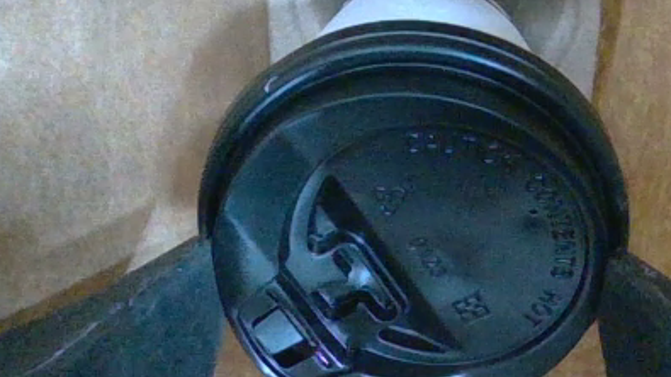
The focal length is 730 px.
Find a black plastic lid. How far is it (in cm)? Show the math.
Pixel: (413, 208)
Edges: (218, 278), (614, 156)
Size in pixels = √((614 − 218)² + (278 − 156)²) = 414 px
Real size ≈ 7.8 cm
Depth = focal length × real size ÷ size in pixels = 730 × 7.8 ÷ 414 = 13.8 cm
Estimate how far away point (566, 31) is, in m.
0.210
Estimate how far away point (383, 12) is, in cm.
15.1
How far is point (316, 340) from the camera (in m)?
0.143
